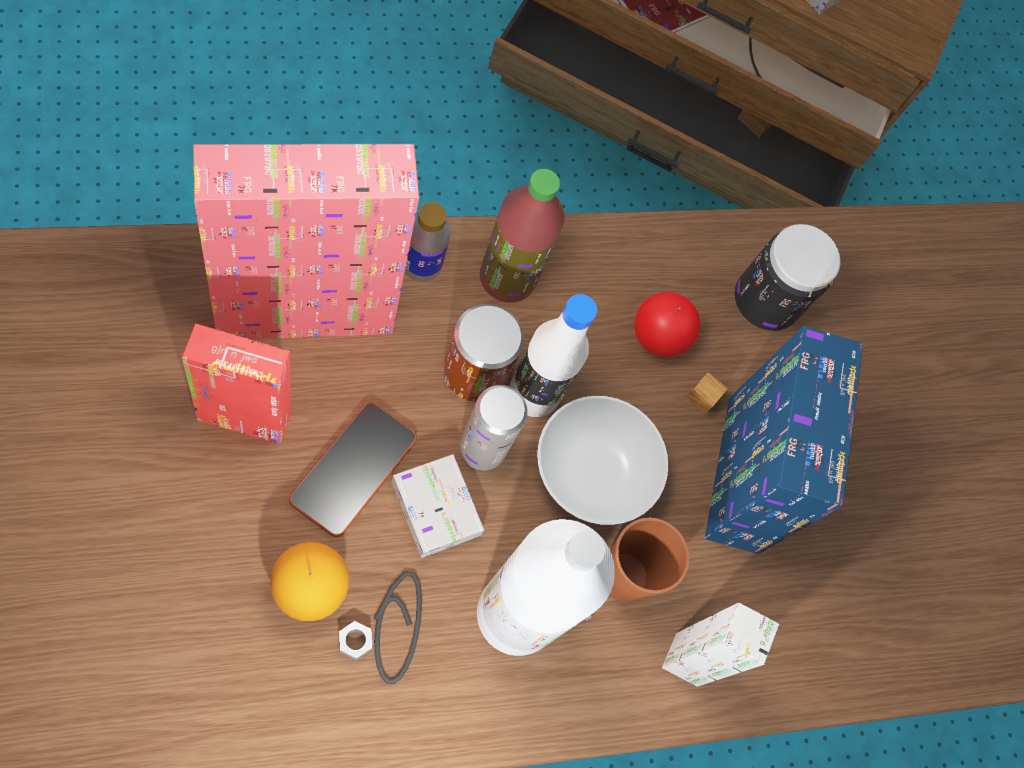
Input: what depth is the box seen at [721, 645] at
Output: 104.6 centimetres.
Input: Depth estimate for pixel [864, 440], please.
Output: 135.0 centimetres.
Input: Tell me the distance between the camera and the bottle seen at [546, 587].
Output: 95.7 centimetres.
